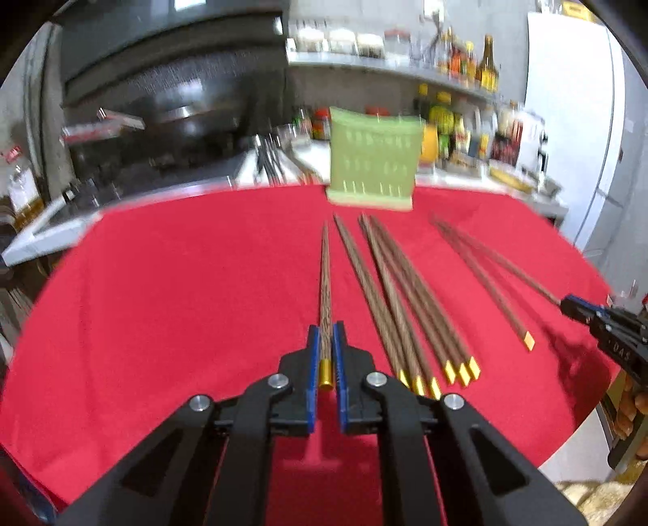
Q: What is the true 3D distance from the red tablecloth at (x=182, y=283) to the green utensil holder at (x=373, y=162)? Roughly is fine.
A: approximately 0.30 metres
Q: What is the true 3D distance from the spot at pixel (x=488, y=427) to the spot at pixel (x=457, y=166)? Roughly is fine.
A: approximately 0.69 metres
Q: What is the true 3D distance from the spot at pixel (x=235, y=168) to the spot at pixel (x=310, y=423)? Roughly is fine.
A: approximately 0.55 metres
